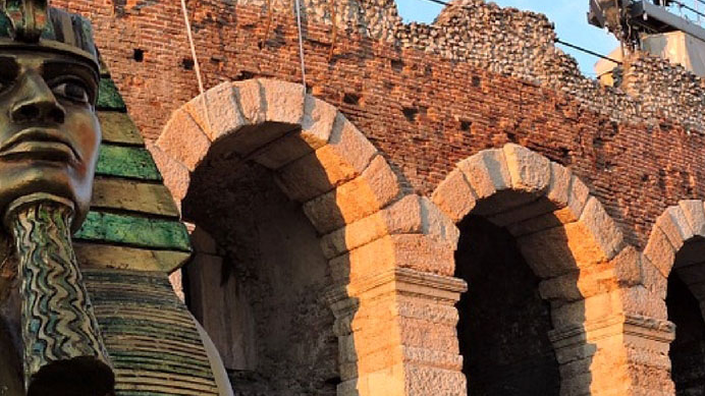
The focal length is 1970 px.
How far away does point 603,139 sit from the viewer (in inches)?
625

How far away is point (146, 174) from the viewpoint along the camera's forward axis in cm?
429

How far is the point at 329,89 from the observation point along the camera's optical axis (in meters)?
13.9

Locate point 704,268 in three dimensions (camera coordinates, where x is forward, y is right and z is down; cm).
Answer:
(1680, 300, 60)

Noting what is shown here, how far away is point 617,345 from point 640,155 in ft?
6.92

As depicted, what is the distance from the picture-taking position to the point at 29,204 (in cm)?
371

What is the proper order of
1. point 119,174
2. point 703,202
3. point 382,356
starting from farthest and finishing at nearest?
point 703,202, point 382,356, point 119,174

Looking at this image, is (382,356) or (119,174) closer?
(119,174)

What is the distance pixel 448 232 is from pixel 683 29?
6.98m

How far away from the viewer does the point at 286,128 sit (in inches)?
528

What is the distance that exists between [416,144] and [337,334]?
1.58 metres

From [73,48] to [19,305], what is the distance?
1.79 feet

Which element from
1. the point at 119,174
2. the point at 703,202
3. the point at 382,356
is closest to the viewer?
the point at 119,174

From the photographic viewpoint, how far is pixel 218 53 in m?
13.3

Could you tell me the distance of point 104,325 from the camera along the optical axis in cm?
388

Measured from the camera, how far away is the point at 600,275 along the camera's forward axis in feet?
49.2

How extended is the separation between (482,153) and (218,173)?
196 centimetres

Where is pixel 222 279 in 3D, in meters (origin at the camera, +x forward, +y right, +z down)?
(15.19, -1.00, 0.63)

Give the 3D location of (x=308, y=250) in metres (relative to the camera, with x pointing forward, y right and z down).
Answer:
(14.29, -0.32, 0.38)

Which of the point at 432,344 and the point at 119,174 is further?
the point at 432,344

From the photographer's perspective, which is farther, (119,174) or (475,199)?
(475,199)

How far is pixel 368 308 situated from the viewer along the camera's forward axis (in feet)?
44.1

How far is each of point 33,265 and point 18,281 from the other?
100 millimetres
